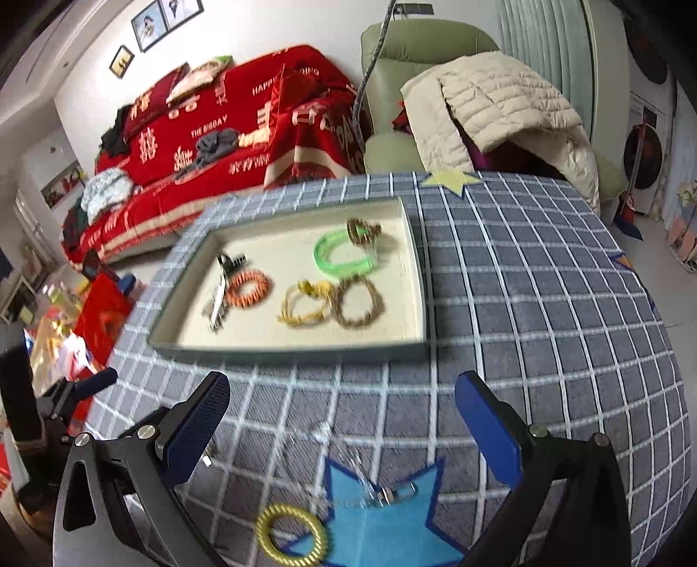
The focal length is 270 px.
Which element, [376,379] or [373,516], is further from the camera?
[376,379]

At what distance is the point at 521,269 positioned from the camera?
0.799ft

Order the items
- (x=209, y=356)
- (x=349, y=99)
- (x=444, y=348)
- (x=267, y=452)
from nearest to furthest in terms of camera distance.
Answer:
(x=267, y=452) < (x=444, y=348) < (x=209, y=356) < (x=349, y=99)

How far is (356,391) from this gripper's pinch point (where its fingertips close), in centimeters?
8.5

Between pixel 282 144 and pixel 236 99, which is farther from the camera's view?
pixel 236 99

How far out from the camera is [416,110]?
610mm

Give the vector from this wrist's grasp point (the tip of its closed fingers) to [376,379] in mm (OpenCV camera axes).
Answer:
(27, 29, 79)

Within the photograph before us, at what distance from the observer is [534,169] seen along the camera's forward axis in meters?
0.500

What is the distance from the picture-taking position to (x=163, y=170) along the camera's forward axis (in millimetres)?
1486

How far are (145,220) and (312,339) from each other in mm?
1529

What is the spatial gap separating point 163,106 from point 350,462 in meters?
2.130

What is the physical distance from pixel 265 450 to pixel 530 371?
226mm

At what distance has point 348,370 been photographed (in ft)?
0.714

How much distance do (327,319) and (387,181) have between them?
0.284 meters

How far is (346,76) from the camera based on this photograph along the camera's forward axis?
1173 mm

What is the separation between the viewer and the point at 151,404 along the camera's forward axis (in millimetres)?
228

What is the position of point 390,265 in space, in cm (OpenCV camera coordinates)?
(5.3, -3.5, 28.5)

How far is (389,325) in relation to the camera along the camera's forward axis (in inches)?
9.33

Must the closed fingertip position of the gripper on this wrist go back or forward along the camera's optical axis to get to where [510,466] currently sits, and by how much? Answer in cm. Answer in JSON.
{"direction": "back", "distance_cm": 7.4}

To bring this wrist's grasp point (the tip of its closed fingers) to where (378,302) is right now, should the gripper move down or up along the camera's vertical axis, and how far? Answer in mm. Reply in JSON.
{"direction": "up", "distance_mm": 33}

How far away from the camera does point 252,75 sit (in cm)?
110.8

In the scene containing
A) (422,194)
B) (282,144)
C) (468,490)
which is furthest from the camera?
(282,144)

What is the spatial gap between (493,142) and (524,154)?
136 millimetres

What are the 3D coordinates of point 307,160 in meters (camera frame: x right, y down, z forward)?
(-0.118, -0.485, 0.856)

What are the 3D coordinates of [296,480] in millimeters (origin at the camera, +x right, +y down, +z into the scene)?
(-34, 137, 165)

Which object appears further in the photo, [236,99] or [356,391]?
[236,99]

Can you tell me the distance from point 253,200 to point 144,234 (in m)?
1.271
